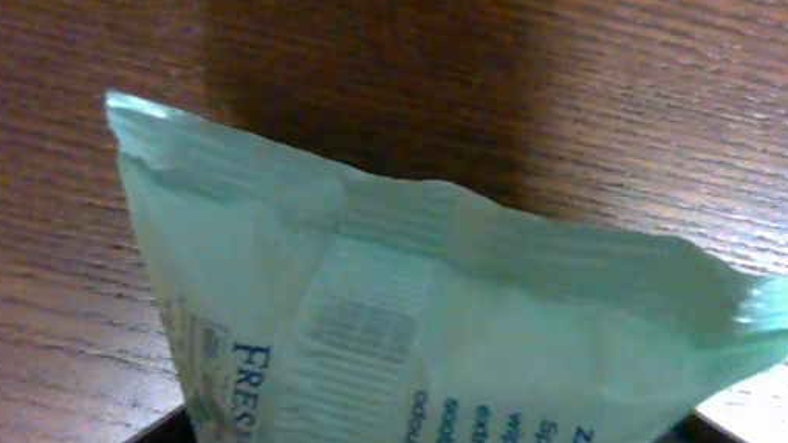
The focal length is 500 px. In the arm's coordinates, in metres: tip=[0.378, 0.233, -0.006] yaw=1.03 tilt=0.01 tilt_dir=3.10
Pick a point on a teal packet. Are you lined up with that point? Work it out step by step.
Teal packet: pixel (441, 347)
Going straight down, the gripper lands at: (443, 411)
Error right in the image ≈ 0.000 m
Error up in the image ≈ 0.031 m
Image right, in the arm's axes = (cos(yaw), sin(yaw)) = (cos(1.03), sin(1.03)) = (0.515, 0.857)
Image up, in the arm's axes = (-sin(yaw), cos(yaw)) = (-0.857, 0.515)
Move = error right * image right + error up * image up = 0.000 * (0.515, 0.857) + 0.031 * (-0.857, 0.515) = (-0.027, 0.016) m
Goal = tip + move = (0.378, 0.233) + (-0.027, 0.016) = (0.351, 0.249) m
Distance to move = sqrt((-0.027)^2 + 0.016^2) = 0.031 m
Lined up (within 0.02 m)? 0.031 >= 0.02, so no
